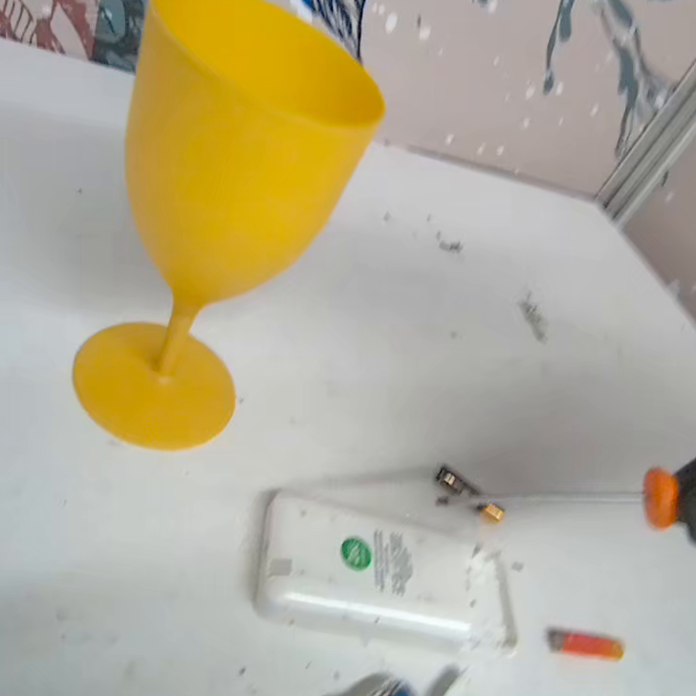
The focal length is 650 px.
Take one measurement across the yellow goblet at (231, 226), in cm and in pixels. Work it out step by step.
Real size ≈ 18.3 cm
Edge pixels: (186, 448), (276, 6)
Size in the image = sqrt((276 - 186)^2 + (448 - 6)^2) = 451 px
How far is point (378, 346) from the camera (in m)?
0.421
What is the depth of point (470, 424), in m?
0.418
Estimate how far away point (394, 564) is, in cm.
29.4
